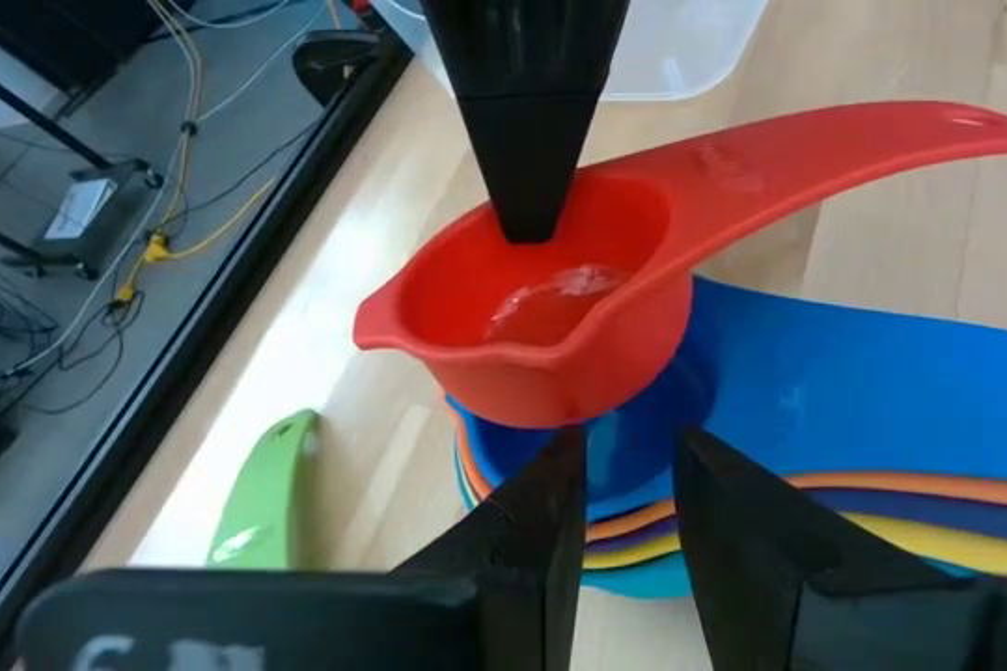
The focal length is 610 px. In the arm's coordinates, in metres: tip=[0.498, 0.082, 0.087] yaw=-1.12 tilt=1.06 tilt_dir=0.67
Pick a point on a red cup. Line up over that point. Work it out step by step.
Red cup: at (554, 375)
Going straight down, the gripper lands at: (658, 493)
Offset right in the picture ≈ -0.006 m
Offset up in the picture ≈ 0.005 m
Picture right, in the arm's axes = (cos(yaw), sin(yaw)) = (cos(-1.12), sin(-1.12)) = (0.436, -0.900)
Picture up, in the arm's axes = (-sin(yaw), cos(yaw)) = (0.900, 0.436)
Move = offset right × picture right + offset up × picture up = -0.006 × (0.436, -0.900) + 0.005 × (0.900, 0.436) = (0.002, 0.008) m
New position = tip + move = (0.498, 0.082) + (0.002, 0.008) = (0.500, 0.090) m
Length of the move = √(0.002² + 0.008²) = 0.008 m
Lined up before the move (within 0.02 m)? 0.008 < 0.02, so yes
